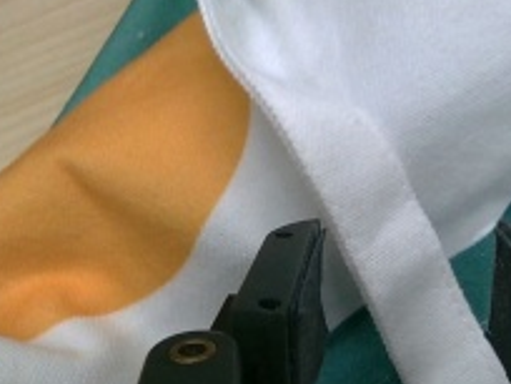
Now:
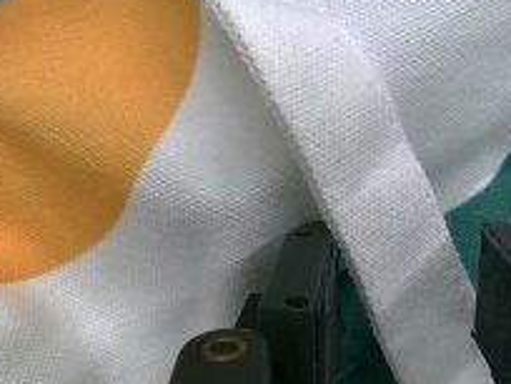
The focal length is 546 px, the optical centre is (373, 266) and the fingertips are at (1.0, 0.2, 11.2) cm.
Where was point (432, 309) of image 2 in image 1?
[440, 337]
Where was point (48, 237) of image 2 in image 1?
[126, 279]
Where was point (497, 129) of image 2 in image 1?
[496, 184]
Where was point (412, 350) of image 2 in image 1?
[422, 370]
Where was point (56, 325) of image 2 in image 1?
[132, 350]
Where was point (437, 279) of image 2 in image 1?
[443, 311]
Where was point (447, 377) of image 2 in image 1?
out of view
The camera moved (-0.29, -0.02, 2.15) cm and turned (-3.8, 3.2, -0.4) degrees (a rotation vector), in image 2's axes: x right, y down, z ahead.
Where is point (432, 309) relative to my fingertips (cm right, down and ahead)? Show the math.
Same point in image 1: (440, 337)
Lens distortion: small
With the camera's turn undone = (440, 337) rotated by (3.8, -3.2, 0.4) degrees = (409, 301)
Shift in x = 409 - 432 = -23 px
Pixels from centre = 409 - 373 = 36 px
Depth = (focal length · move right - pixels from centre · move ahead) / shift = (546 · (-0.29) - 36 · 2.15) / (-23) = (-158.34 - 77.4) / (-23) = -235.74 / (-23) = 10.2 cm
Right of the camera = (x - centre x) · depth / focal length = (432 - 373) · 10.2 / 546 = 1.1 cm
Down from the camera = (y - centre y) · depth / focal length = (309 - 266) · 10.2 / 546 = 0.8 cm
From the fingertips = (right, down, depth) - fingertips = (1.1, 0.8, 10.2) - (1.0, 0.2, 11.2) = (0.1, 0.6, -1.0) cm
Between the fingers? yes
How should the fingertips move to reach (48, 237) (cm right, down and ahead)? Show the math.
Same point in image 1: (126, 279)
Lens distortion: small
With the camera's turn undone = (126, 279) rotated by (3.8, -3.2, 0.4) degrees = (88, 241)
Shift in x = 88 - 48 = 40 px
Pixels from centre = 88 - 373 = -285 px
Depth = (focal length · move right - pixels from centre · move ahead) / shift = (546 · (-0.29) - (-285) · 2.15) / 40 = (-158.34 - (-612.75)) / 40 = 454.41 / 40 = 11.4 cm
Right of the camera = (x - centre x) · depth / focal length = (48 - 373) · 11.4 / 546 = -6.8 cm
Down from the camera = (y - centre y) · depth / focal length = (237 - 266) · 11.4 / 546 = -0.6 cm
From the fingertips = (right, down, depth) - fingertips = (-6.8, -0.6, 11.4) - (1.0, 0.2, 11.2) = (-7.8, -0.8, 0.2) cm
Between the fingers? no
